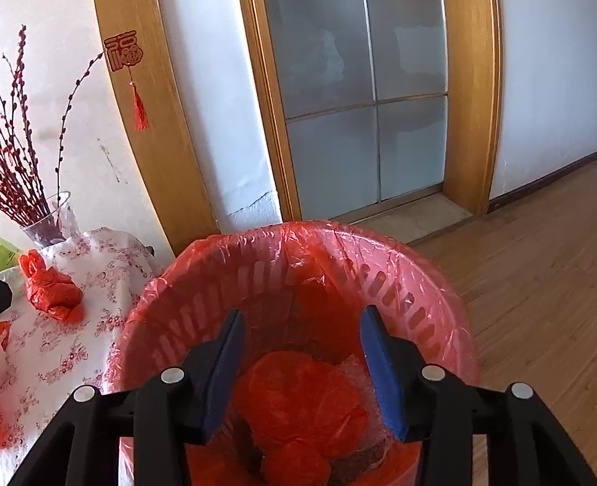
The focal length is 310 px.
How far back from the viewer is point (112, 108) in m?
0.63

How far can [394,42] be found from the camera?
1.06 meters

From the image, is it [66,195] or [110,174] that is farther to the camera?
[110,174]

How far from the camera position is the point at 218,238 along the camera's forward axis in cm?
31.3

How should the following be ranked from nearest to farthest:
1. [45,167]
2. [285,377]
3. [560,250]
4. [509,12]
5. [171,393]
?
[171,393], [285,377], [45,167], [509,12], [560,250]

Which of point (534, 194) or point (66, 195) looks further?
point (534, 194)

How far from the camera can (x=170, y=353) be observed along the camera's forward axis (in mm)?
258

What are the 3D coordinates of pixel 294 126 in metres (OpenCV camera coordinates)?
(-0.016, -0.454, 1.147)

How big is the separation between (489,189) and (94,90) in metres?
1.61

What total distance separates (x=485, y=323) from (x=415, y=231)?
576mm

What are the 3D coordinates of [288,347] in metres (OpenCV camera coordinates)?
(-0.013, 0.137, 0.392)

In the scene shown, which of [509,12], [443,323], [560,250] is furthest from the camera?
[560,250]

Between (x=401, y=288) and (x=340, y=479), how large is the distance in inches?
8.95

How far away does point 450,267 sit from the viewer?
1.17 meters

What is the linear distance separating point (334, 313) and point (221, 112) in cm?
63.1

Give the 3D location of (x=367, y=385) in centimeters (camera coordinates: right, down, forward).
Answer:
(8.5, 17.8, 35.3)

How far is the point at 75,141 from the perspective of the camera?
63.3 cm

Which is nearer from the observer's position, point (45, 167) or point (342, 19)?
point (45, 167)

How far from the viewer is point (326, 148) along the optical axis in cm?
124.8

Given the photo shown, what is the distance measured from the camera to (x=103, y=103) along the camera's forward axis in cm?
61.5

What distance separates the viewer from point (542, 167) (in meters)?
1.41

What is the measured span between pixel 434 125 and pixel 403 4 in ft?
2.03

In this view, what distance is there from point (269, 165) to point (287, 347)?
60.7cm
